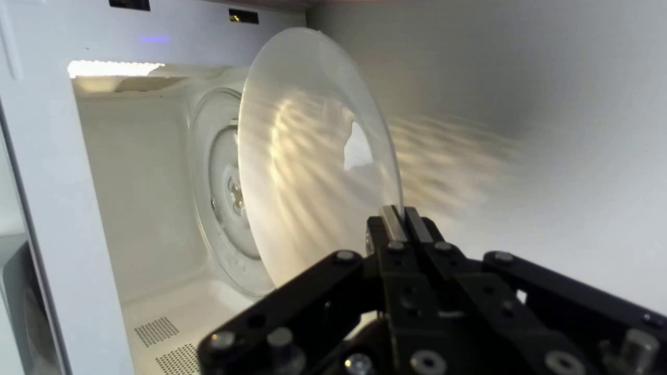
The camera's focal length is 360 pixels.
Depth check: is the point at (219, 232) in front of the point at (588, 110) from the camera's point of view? no
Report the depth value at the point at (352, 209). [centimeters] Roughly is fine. Roughly 22cm from the viewpoint.
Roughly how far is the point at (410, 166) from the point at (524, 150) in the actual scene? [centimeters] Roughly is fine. About 9cm, straight-line.
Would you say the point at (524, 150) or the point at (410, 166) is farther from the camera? The point at (410, 166) sits farther back.
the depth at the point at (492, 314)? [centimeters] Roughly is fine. About 9cm.
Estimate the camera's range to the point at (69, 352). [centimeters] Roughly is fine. Somewhere near 24cm.
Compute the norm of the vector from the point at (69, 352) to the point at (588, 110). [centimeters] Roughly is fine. About 36cm, straight-line.
